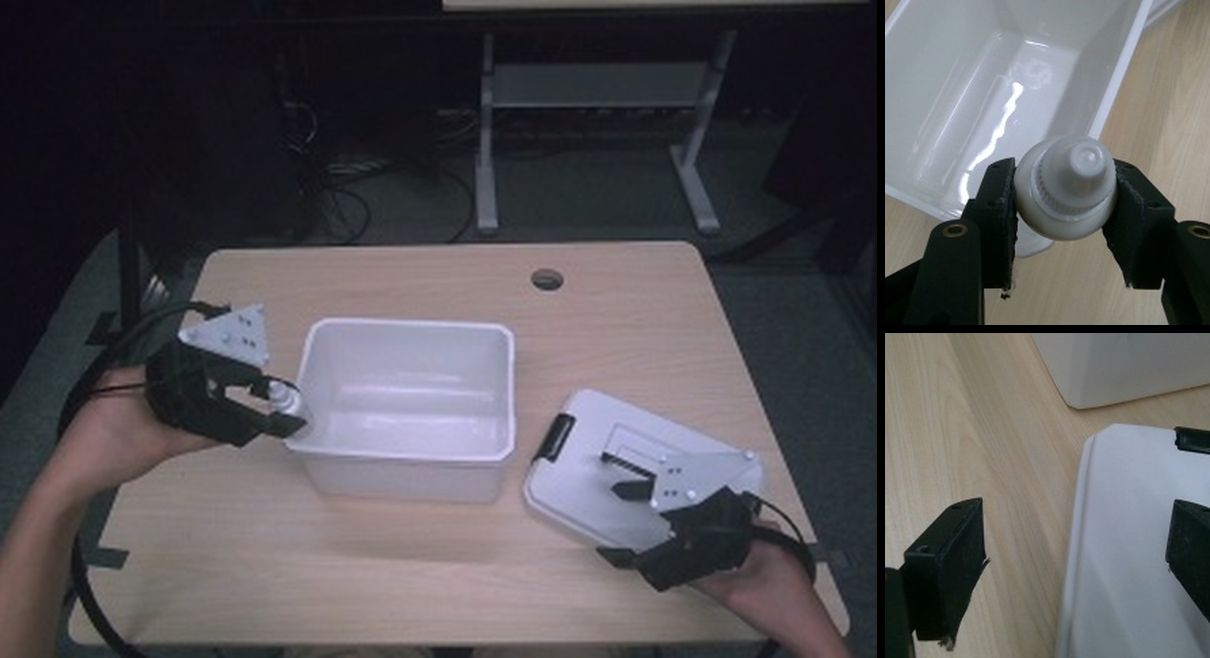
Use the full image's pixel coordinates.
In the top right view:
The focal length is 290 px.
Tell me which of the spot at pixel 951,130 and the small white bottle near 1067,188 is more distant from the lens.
the spot at pixel 951,130
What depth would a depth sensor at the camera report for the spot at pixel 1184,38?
35 centimeters
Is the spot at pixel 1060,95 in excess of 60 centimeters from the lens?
no
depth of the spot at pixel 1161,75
34 centimeters
